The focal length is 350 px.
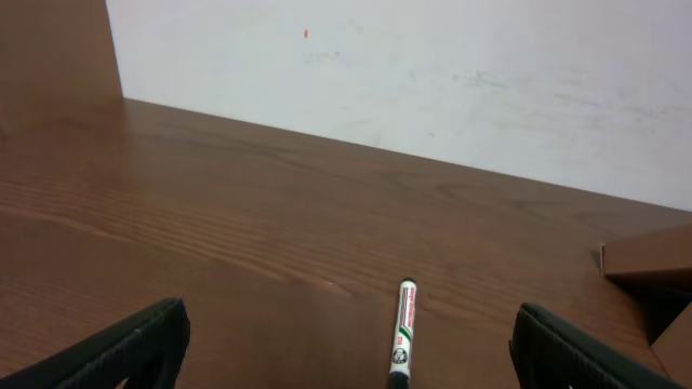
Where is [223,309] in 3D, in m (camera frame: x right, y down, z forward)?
(-0.107, 0.097, 0.298)

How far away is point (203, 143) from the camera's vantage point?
58.6 cm

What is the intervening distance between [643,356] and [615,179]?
1.150ft

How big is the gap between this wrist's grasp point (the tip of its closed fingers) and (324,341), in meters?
0.205

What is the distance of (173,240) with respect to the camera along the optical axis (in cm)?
36.8

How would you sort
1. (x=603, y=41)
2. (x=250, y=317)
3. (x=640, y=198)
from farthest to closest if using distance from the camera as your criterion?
(x=640, y=198), (x=603, y=41), (x=250, y=317)

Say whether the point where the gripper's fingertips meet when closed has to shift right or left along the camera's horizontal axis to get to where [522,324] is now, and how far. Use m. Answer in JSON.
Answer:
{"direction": "right", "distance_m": 0.046}

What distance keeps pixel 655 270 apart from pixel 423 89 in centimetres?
38.1

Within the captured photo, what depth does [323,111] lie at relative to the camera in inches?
24.94

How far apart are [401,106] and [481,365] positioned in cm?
42.4

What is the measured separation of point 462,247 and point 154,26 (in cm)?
65.7

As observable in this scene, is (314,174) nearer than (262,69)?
Yes

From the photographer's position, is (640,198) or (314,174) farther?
(640,198)

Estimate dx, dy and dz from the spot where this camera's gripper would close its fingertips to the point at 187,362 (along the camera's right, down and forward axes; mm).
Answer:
(-117, 88, 159)

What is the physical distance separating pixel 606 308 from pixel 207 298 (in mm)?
387

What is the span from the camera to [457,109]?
57.1cm

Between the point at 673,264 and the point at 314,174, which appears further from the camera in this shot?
the point at 314,174

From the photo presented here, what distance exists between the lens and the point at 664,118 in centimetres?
50.4

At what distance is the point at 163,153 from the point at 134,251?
23.5 centimetres

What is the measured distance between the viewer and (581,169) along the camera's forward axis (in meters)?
0.567

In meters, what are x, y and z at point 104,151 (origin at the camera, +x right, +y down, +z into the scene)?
(-0.369, -0.066, 0.523)

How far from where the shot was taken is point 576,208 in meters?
0.530

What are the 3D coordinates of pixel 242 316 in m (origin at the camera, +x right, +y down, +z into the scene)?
(-0.090, 0.101, 0.295)

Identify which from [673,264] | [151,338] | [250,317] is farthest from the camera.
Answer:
[673,264]

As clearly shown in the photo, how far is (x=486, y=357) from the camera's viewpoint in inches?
11.32

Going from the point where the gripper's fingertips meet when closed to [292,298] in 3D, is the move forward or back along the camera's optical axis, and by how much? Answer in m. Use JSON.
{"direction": "forward", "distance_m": 0.222}

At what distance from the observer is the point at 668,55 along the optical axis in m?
0.469
